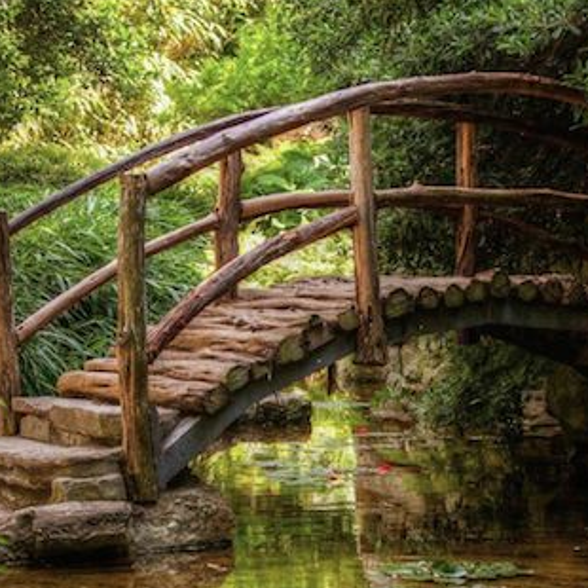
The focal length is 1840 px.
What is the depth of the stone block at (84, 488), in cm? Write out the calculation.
Edges: (51, 488), (125, 486)
Real size ≈ 30.7 cm
Size in pixels = sqrt((125 - 51)^2 + (488 - 486)^2) = 74 px
Depth = focal length * real size / size in pixels = 1840 * 30.7 / 74 = 763.4 cm
